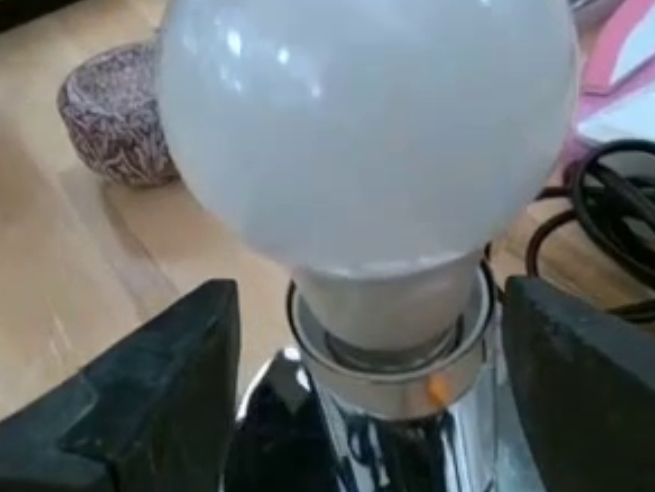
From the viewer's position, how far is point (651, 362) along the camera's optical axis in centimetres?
7.6

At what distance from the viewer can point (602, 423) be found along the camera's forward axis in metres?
0.08

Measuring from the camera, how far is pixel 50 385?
0.23 m

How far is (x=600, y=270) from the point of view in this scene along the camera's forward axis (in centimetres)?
22.9

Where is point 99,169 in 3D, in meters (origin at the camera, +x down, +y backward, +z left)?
(-0.030, -0.284, 0.090)

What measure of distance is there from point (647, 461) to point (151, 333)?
0.05 meters

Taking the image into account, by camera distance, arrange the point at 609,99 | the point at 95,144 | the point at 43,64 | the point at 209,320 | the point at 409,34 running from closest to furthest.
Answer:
the point at 409,34
the point at 209,320
the point at 609,99
the point at 95,144
the point at 43,64

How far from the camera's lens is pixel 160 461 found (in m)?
0.07

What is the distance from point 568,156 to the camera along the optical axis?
234 millimetres

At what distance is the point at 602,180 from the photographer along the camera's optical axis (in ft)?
0.70

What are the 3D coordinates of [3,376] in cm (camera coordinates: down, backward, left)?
(4.2, -23.8, 10.6)

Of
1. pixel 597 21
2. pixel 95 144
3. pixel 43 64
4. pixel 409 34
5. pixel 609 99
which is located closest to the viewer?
pixel 409 34

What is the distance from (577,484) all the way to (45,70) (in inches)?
14.15

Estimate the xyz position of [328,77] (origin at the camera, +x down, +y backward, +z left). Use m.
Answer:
(-0.015, -0.065, 0.000)

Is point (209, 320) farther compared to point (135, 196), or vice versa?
point (135, 196)

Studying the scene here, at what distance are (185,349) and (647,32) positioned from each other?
23.9 cm

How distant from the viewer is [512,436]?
19.0 cm

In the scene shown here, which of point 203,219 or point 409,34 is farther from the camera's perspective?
point 203,219

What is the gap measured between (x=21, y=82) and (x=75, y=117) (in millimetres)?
124

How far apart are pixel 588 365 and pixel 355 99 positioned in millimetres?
42

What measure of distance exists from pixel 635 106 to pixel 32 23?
34.7cm

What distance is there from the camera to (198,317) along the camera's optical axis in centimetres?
8.9
